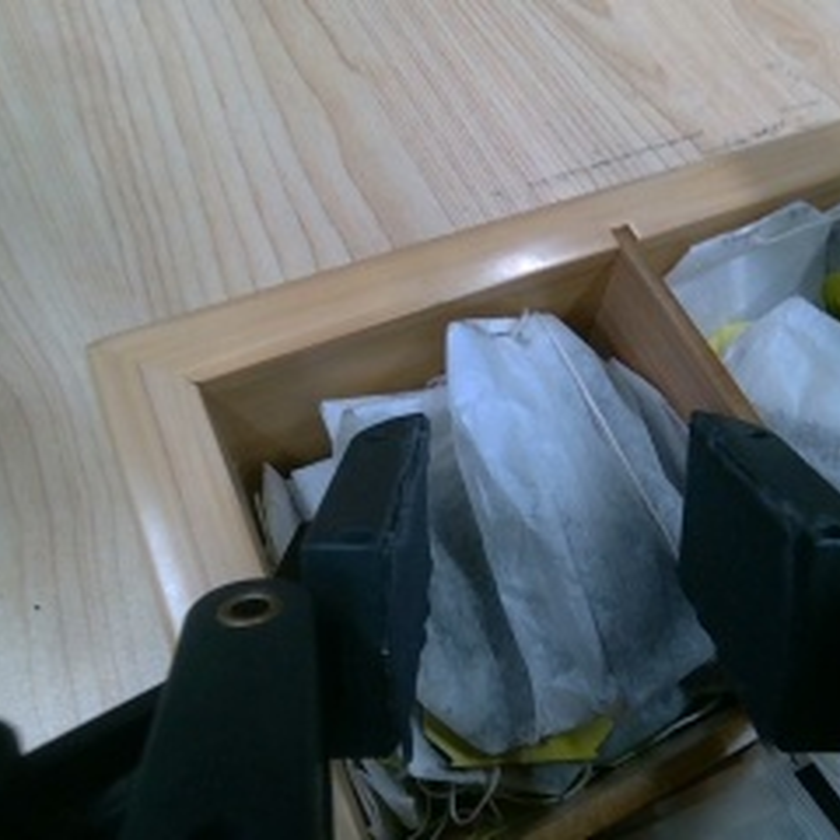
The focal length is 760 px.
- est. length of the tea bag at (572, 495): 6 cm.
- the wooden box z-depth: 10 cm.
